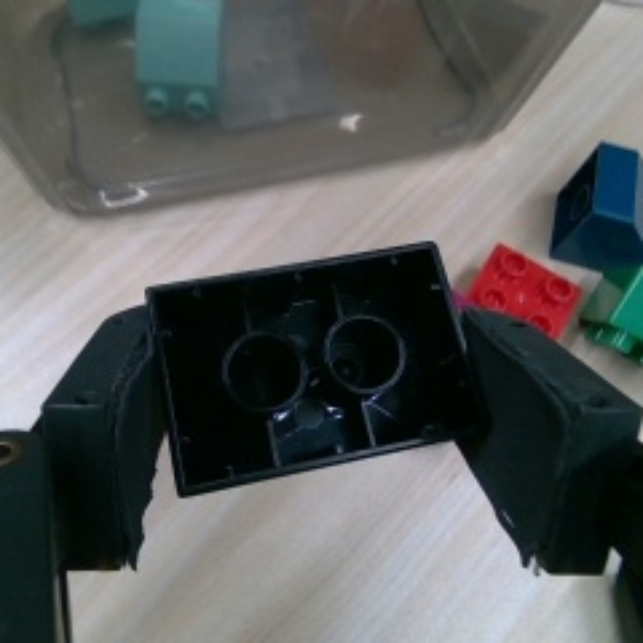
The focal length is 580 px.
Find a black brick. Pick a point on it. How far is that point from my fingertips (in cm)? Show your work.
Where the fingertips would meet: at (311, 360), depth ≈ 11.4 cm
Black brick: at (312, 368), depth ≈ 10.0 cm
Forward = object depth − fingertip depth = 10.0 − 11.4 = -1.4 cm
Right of the fingertips ≈ -0.1 cm
Down from the fingertips ≈ 0.1 cm
Total distance = √(forward² + right² + down²) = √((-1.4)² + (-0.1)² + 0.1²) = 1.4 cm
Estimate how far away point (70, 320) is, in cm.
20.7
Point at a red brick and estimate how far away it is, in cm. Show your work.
Location: (523, 288)
Edges: (481, 272), (574, 312)
Apparent span = √((574 − 481)² + (312 − 272)²) = 101 px
True span ≈ 3.3 cm
Depth = focal length × true span ÷ apparent span = 580 × 3.3 ÷ 101 = 19.0 cm
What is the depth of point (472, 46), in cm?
18.0
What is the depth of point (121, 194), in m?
0.225
